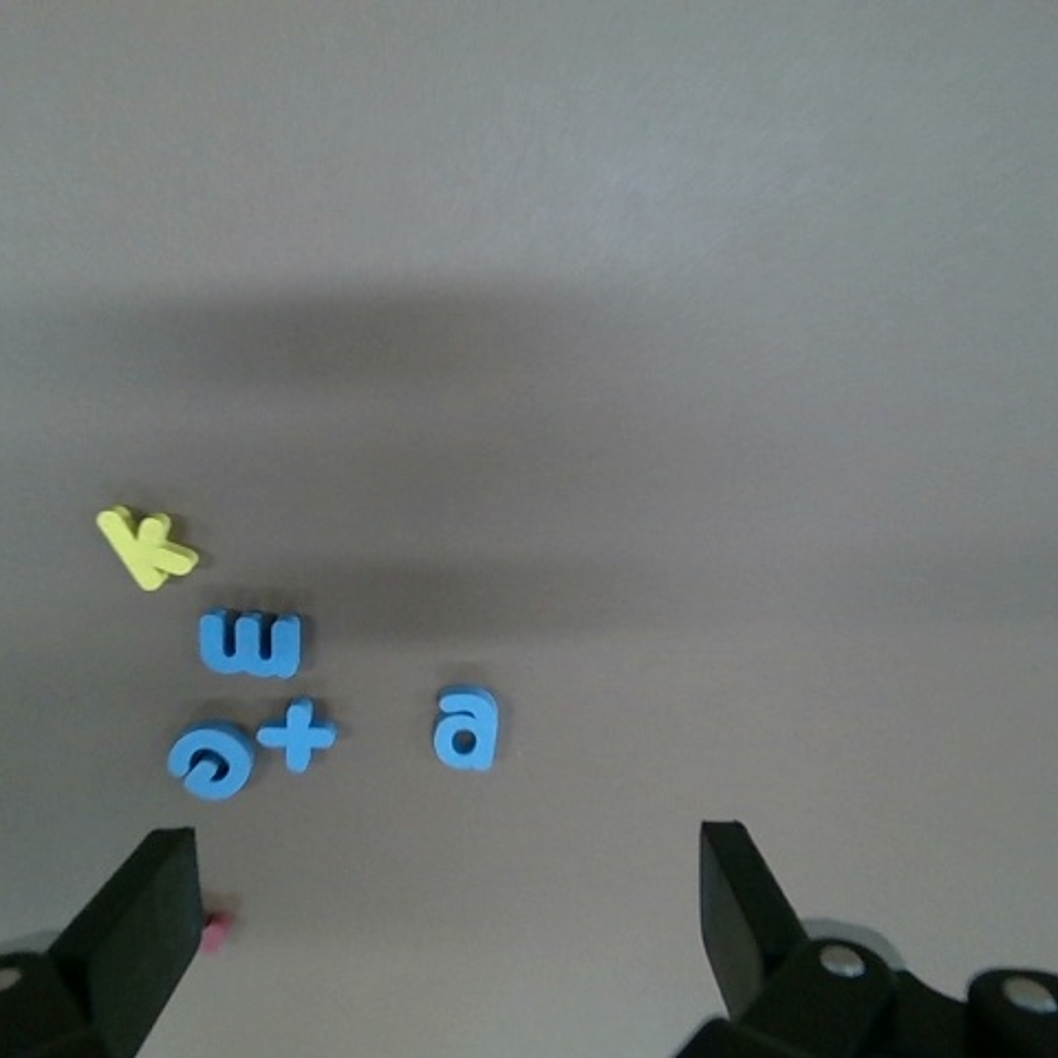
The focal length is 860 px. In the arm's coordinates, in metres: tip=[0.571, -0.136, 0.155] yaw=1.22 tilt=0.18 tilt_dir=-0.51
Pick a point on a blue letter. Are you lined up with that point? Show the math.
Blue letter: at (463, 739)
Going straight down, the gripper lands at: (482, 570)
Error right in the picture ≈ -0.009 m
Error up in the picture ≈ -0.069 m
Picture right, in the arm's axes = (cos(yaw), sin(yaw)) = (cos(1.22), sin(1.22)) = (0.344, 0.939)
Picture up, in the arm's axes = (-sin(yaw), cos(yaw)) = (-0.939, 0.344)
Move = error right * picture right + error up * picture up = -0.009 * (0.344, 0.939) + (-0.069) * (-0.939, 0.344) = (0.062, -0.032) m
Goal = tip + move = (0.571, -0.136) + (0.062, -0.032) = (0.633, -0.168) m
Length of the move = sqrt(0.062^2 + (-0.032)^2) = 0.070 m
Lined up (within 0.02 m)? 0.070 >= 0.02, so no
